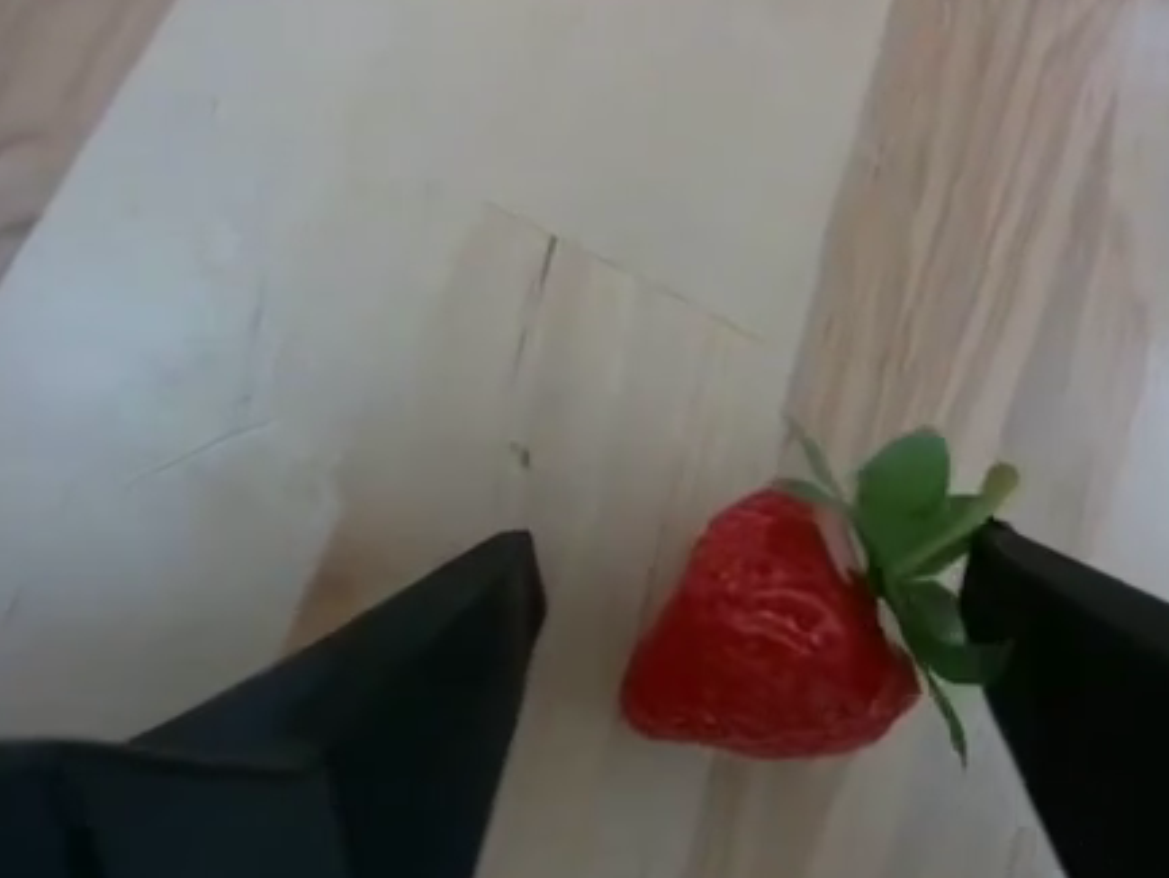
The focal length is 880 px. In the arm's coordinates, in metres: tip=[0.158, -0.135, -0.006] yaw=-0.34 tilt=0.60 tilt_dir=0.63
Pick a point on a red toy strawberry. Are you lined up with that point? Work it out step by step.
Red toy strawberry: pixel (770, 636)
Spot straight below the gripper: (737, 566)
Gap right in the picture ≈ 0.000 m
Gap up in the picture ≈ -0.008 m
Picture right, in the arm's axes = (cos(yaw), sin(yaw)) = (cos(-0.34), sin(-0.34)) = (0.943, -0.333)
Picture up, in the arm's axes = (-sin(yaw), cos(yaw)) = (0.333, 0.943)
Move = gap right × picture right + gap up × picture up = 0.000 × (0.943, -0.333) + (-0.008) × (0.333, 0.943) = (-0.003, -0.008) m
Target = tip + move = (0.158, -0.135) + (-0.003, -0.008) = (0.155, -0.143) m
Distance to move = √((-0.003)² + (-0.008)²) = 0.009 m
Lined up (within 0.02 m)? 0.009 < 0.02, so yes
